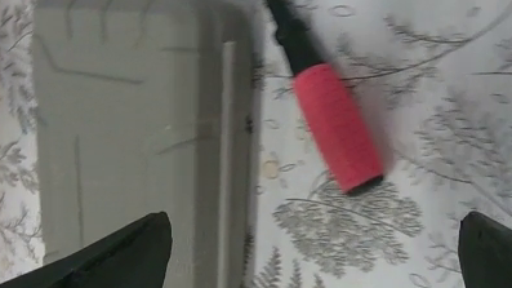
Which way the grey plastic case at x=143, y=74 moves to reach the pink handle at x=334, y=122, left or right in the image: right.
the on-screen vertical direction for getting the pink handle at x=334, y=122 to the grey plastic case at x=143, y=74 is up
